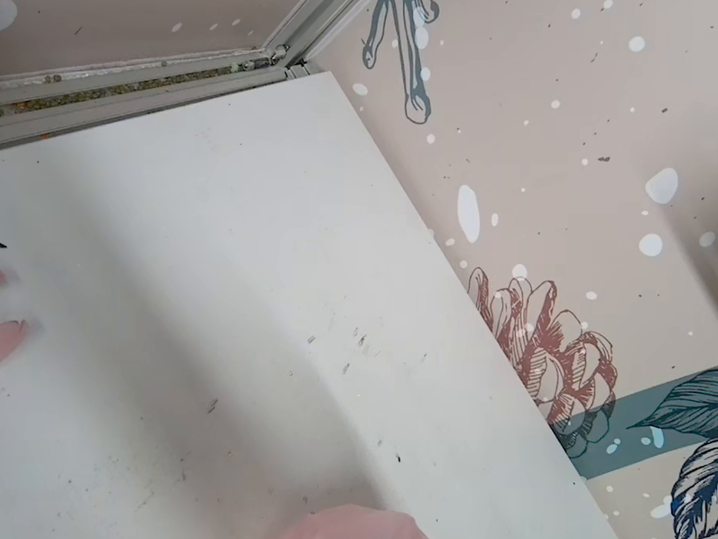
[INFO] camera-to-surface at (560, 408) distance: 0.675 metres
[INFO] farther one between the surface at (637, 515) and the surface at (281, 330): the surface at (637, 515)
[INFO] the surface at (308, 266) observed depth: 0.459 metres
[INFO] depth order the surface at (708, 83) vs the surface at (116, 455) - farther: the surface at (708, 83)
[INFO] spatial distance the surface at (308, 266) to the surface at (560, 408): 0.411 metres
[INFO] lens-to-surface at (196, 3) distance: 0.457 metres
